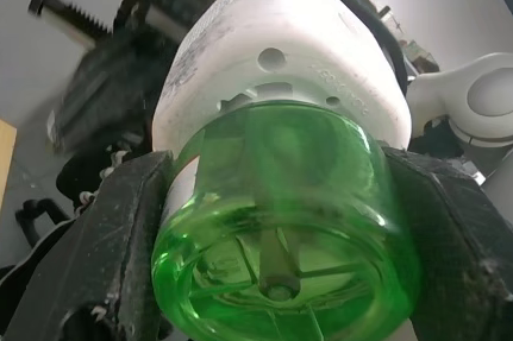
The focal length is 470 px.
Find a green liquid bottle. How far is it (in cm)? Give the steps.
Location: (287, 261)
Opposite edges: (160, 232), (406, 232)
Size in the image = 406 − 160 = 246 px
Actual size ≈ 3.8 cm
Distance = focal length × actual size / size in the image = 470 × 3.8 / 246 = 7.3 cm
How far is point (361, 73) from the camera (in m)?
0.094
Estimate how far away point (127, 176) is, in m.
0.081
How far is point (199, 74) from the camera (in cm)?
10.5
